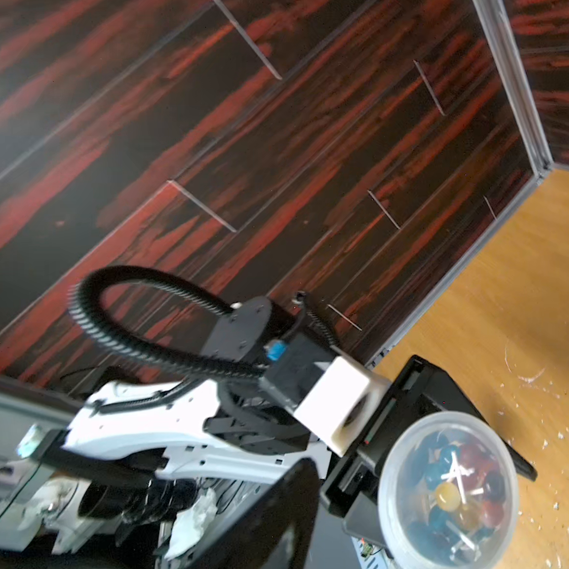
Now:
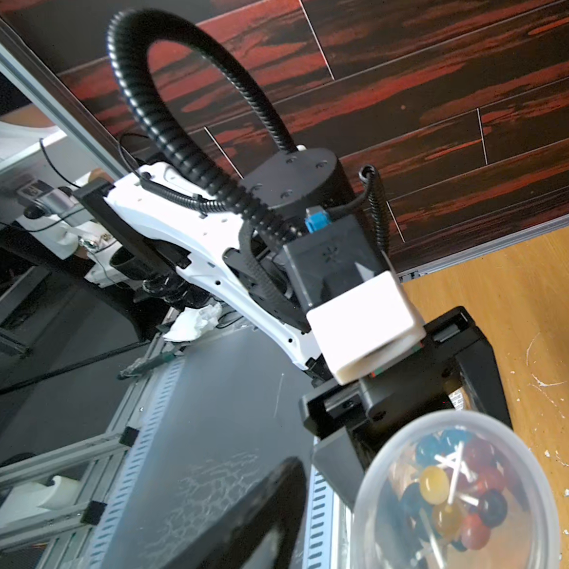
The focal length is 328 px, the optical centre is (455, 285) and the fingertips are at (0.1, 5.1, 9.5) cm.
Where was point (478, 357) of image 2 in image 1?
[440, 385]
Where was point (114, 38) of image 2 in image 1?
[79, 303]
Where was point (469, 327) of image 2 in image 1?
[424, 366]
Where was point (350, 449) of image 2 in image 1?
[366, 506]
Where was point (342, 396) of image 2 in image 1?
[350, 473]
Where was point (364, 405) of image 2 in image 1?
[370, 469]
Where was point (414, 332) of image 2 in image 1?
[376, 386]
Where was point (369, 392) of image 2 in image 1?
[369, 456]
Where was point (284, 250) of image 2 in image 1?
[262, 381]
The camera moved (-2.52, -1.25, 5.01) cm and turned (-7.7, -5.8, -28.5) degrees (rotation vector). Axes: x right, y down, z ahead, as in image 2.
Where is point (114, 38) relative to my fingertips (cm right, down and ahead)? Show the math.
Same point in image 1: (79, 303)
Lens distortion: small, but non-square pixels can throw off triangulation
Estimated depth ≈ 10.9 cm
Right of the camera ≈ -11.4 cm
Down from the camera ≈ -7.7 cm
From the fingertips = (right, down, depth) - fingertips = (-11.4, -7.7, 10.9) - (0.1, 5.1, 9.5) = (-11.5, -12.8, 1.4) cm
If I closed now, would that point be between the fingertips? no
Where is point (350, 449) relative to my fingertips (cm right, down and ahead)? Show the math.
Same point in image 1: (366, 506)
Lens distortion: small, but non-square pixels can throw off triangulation
Estimated depth ≈ 15.6 cm
Right of the camera ≈ -5.0 cm
Down from the camera ≈ 7.3 cm
From the fingertips = (right, down, depth) - fingertips = (-5.0, 7.3, 15.6) - (0.1, 5.1, 9.5) = (-5.1, 2.2, 6.1) cm
If I closed now, would that point be between the fingertips? no
